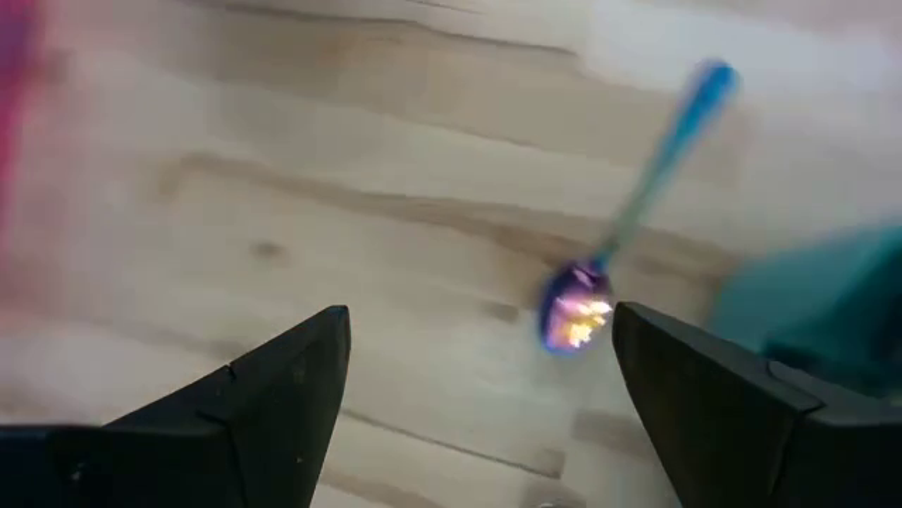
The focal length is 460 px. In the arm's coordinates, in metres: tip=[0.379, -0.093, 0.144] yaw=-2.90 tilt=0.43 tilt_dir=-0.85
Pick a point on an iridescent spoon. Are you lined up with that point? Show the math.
Iridescent spoon: at (575, 306)
Spot straight below the gripper: (525, 287)
Error right in the image ≈ 0.028 m
Error up in the image ≈ -0.009 m
Image right, in the arm's axes = (cos(yaw), sin(yaw)) = (cos(-2.90), sin(-2.90)) = (-0.971, -0.239)
Image up, in the arm's axes = (-sin(yaw), cos(yaw)) = (0.239, -0.971)
Move = error right * image right + error up * image up = 0.028 * (-0.971, -0.239) + (-0.009) * (0.239, -0.971) = (-0.029, 0.002) m
New position = tip + move = (0.379, -0.093) + (-0.029, 0.002) = (0.350, -0.091) m
Length of the move = sqrt((-0.029)^2 + 0.002^2) = 0.029 m
Lined up (within 0.02 m)? 0.029 >= 0.02, so no
